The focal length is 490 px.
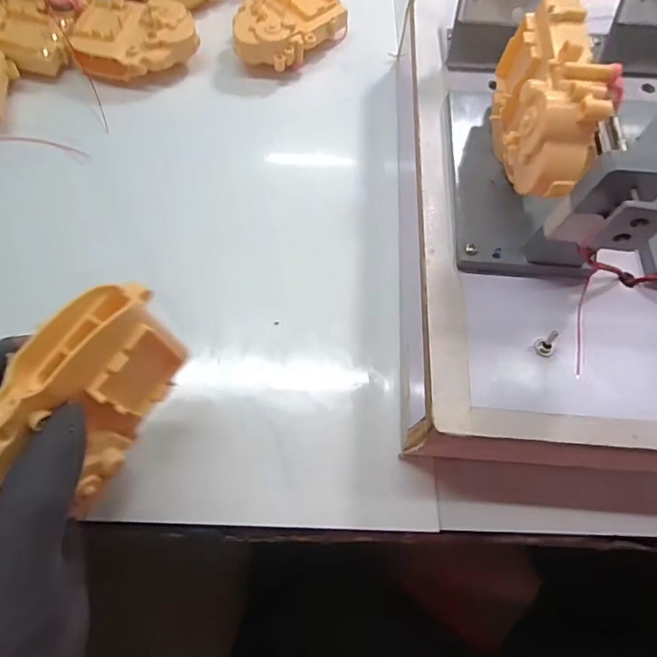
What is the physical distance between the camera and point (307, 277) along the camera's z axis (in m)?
0.329

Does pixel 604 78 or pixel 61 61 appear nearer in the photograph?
pixel 604 78

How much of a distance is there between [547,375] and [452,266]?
6.9 centimetres

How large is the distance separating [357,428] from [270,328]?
0.082 metres

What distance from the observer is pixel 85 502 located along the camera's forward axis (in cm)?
21.2

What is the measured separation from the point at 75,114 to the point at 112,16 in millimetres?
86

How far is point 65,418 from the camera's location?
0.606ft

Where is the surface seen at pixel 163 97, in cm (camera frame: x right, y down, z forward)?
(-13.4, -18.8, 37.7)

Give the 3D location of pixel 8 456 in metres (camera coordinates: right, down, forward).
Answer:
(-0.119, 0.047, 0.180)

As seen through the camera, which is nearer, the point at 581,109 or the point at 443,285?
the point at 581,109

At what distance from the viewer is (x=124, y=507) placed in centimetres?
26.8

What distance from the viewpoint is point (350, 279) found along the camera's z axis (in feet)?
1.067

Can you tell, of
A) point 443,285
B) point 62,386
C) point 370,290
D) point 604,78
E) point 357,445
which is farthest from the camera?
point 370,290

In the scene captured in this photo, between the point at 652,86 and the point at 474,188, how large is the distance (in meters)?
0.157

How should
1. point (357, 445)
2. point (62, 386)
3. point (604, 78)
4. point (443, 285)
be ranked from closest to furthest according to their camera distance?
point (62, 386) → point (604, 78) → point (443, 285) → point (357, 445)

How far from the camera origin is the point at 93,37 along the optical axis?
1.164 feet

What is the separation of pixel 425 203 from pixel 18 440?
225 mm

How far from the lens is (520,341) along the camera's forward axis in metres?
0.252

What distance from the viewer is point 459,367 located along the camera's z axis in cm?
24.3

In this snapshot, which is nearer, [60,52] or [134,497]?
[134,497]

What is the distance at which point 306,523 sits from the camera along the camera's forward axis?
28.2cm

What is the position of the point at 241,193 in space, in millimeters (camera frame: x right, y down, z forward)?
(-65, -102, 357)

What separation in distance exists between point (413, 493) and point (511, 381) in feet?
0.287
